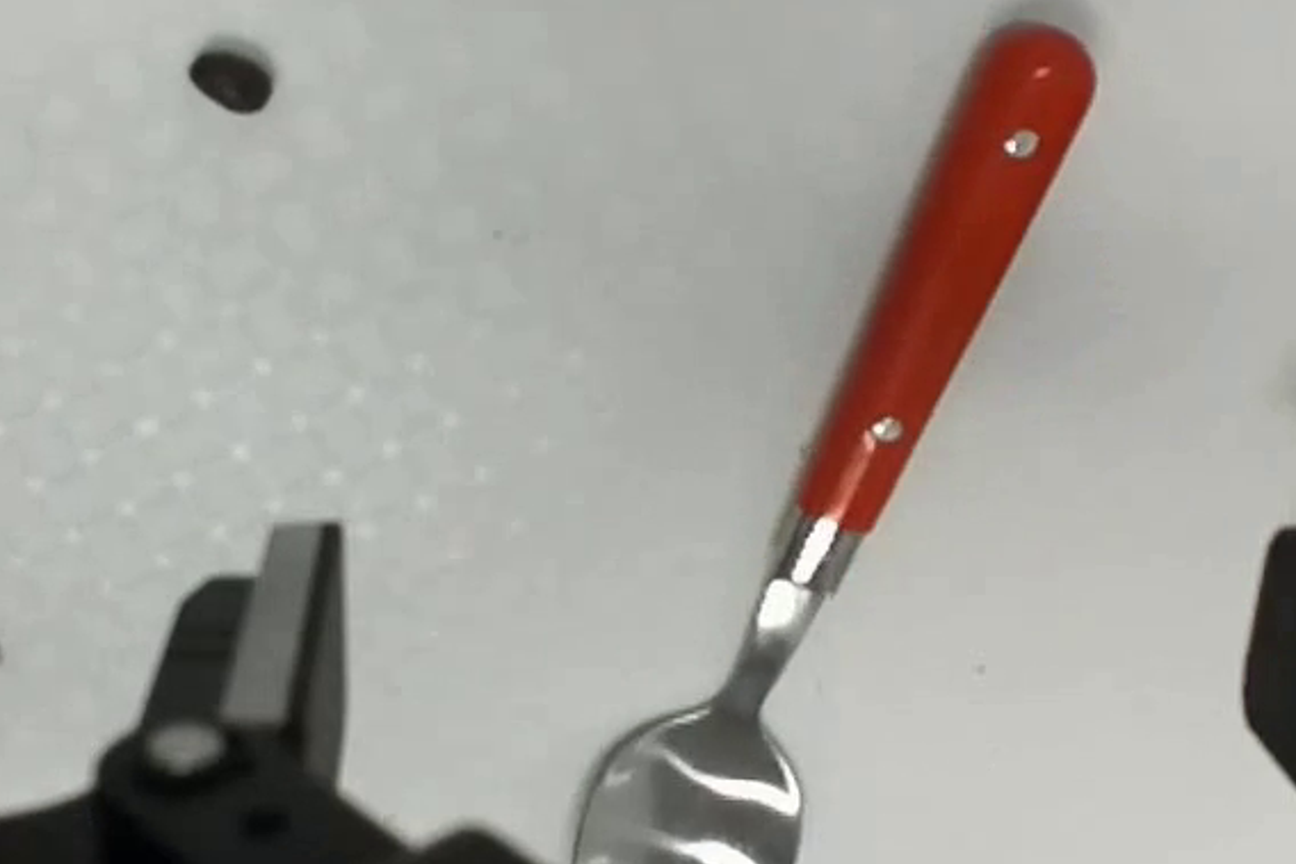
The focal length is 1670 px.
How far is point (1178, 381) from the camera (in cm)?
28.5
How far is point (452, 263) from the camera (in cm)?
27.3
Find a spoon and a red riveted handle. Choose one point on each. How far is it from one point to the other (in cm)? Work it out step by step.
Spoon: pixel (692, 796), depth ≈ 31.8 cm
Red riveted handle: pixel (1027, 94), depth ≈ 25.7 cm
Difference in the image plane ≈ 13.0 cm
Depth difference = 31.8 − 25.7 = 6.1 cm
Straight-line distance = √(difference in the image plane² + depth difference²) = √(13.0² + 6.1²) = 14.4 cm
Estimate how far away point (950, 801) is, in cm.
31.9
